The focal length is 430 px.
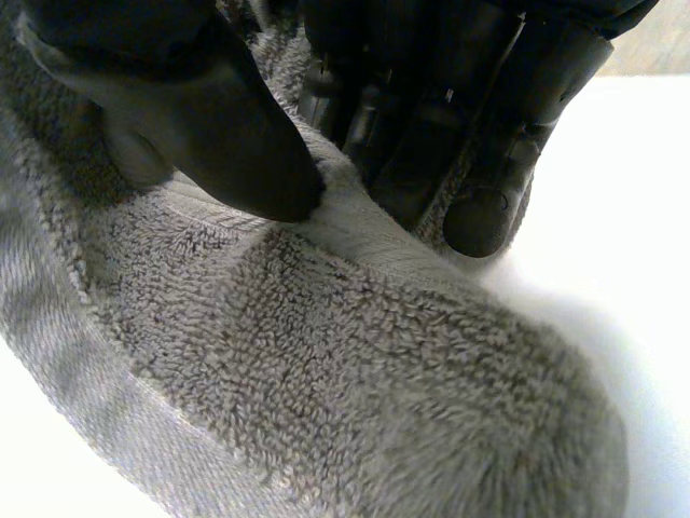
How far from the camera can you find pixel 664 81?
1.747 ft

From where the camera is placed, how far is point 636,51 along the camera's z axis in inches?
24.19

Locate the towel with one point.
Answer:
(356,357)
